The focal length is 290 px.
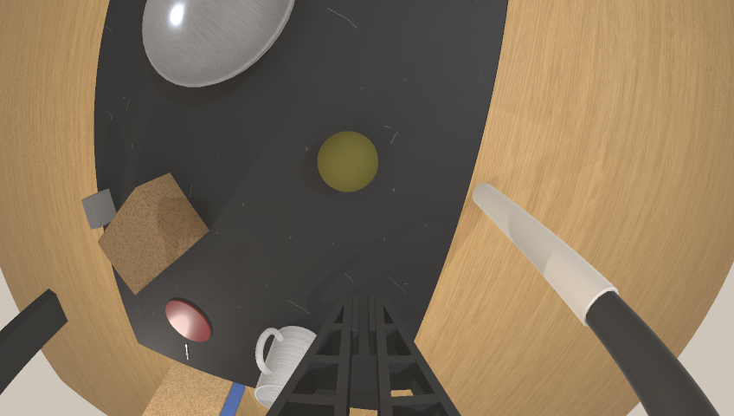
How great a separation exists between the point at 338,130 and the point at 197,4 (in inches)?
9.63

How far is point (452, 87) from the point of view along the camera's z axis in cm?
28.2

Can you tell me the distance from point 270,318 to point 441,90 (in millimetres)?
387

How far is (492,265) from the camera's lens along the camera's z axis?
110.5 centimetres

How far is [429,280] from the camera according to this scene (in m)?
0.36

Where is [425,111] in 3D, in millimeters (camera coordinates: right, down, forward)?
(63, -104, 292)

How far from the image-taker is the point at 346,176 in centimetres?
25.7

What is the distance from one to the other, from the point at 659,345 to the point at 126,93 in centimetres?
82.5

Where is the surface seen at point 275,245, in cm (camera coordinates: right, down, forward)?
(-11.7, 4.8, 35.1)

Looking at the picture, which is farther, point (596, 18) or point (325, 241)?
point (596, 18)

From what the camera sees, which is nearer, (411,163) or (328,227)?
(411,163)

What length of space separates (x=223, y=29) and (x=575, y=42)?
119.6 centimetres

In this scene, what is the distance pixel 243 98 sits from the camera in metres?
0.29

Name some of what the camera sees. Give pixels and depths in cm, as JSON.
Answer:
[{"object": "box", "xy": [151, 231], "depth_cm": 26.9}, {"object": "coaster", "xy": [188, 321], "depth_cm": 40.4}, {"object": "mug", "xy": [280, 360], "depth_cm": 33.2}, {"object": "bowl", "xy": [209, 36], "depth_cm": 25.7}, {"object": "ball", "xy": [347, 161], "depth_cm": 25.2}, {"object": "block", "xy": [99, 209], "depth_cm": 30.3}]

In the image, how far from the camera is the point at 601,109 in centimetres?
85.9

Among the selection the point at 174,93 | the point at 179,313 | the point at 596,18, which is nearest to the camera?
the point at 174,93

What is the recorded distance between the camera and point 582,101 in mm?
857

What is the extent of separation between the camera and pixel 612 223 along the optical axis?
1.03 m
